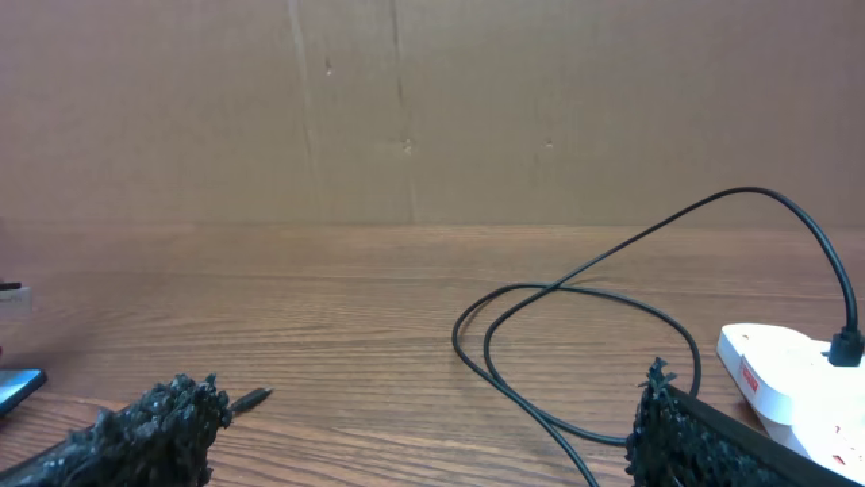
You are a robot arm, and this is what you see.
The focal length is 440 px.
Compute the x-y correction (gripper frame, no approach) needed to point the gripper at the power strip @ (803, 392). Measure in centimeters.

Right: 21.9 cm, down: 11.5 cm

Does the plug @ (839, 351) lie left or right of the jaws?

Right

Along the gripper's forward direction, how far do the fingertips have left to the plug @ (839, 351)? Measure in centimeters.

13.7 cm

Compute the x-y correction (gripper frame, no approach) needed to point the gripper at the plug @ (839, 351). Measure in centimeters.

Right: 24.3 cm, down: 9.5 cm

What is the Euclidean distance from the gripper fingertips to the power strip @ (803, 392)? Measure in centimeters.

27.7 cm

